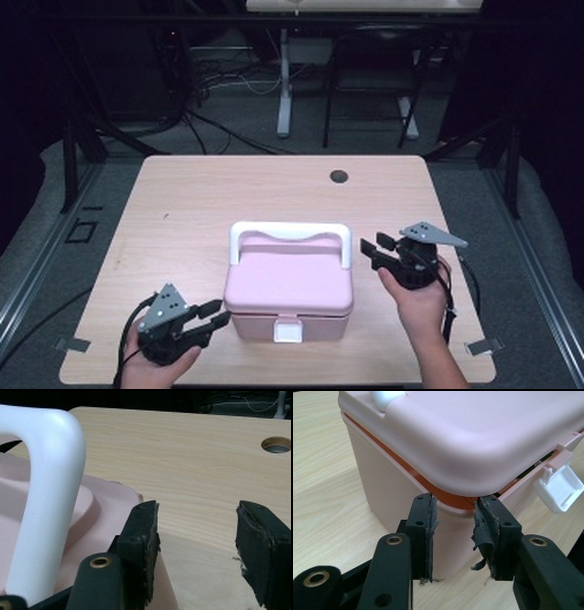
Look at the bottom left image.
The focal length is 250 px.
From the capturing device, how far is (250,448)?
390 mm

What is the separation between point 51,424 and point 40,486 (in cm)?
2.5

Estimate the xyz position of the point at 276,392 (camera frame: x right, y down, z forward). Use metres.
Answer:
(0.968, -0.797, 1.748)

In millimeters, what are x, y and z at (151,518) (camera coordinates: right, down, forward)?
(2, 6, 88)

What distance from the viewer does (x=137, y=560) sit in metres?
0.074

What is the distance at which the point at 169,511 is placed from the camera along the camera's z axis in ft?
1.099

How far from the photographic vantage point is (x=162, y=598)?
7.72 inches

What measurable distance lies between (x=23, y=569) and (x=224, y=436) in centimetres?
40.6

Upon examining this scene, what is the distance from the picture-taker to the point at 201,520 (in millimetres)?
309

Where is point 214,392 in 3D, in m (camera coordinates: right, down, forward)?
(0.565, -0.877, 1.994)

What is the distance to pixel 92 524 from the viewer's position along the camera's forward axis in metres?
0.138

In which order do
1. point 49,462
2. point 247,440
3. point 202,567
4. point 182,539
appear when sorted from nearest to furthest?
1. point 49,462
2. point 202,567
3. point 182,539
4. point 247,440

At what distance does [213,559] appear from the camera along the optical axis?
0.266 meters

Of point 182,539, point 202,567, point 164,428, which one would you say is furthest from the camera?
point 164,428

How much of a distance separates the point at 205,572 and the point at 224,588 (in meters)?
0.026

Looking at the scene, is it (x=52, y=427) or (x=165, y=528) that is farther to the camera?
(x=165, y=528)

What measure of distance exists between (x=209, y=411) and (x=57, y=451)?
6.128ft

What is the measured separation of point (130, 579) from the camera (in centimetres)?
7.5

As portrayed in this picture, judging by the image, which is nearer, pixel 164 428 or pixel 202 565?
pixel 202 565

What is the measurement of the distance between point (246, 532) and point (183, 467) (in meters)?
0.317

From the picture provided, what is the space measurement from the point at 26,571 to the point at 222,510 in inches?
10.16

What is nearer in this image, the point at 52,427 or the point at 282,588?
the point at 282,588

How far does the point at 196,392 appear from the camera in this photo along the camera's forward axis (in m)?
1.793
